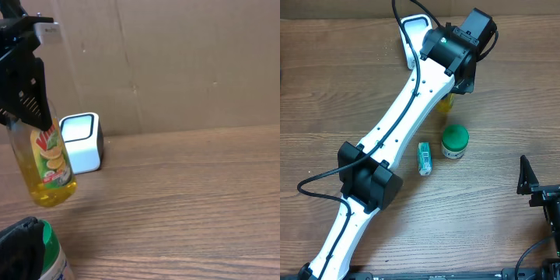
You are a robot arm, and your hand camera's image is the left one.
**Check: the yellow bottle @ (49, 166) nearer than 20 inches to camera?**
yes

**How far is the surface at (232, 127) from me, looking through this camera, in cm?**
59.3 centimeters

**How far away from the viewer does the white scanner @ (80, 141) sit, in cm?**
51.9 centimeters

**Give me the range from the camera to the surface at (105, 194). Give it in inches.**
17.7 inches

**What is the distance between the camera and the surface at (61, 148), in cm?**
33.3 centimeters

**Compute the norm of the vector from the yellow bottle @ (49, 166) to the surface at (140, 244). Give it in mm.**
151 millimeters

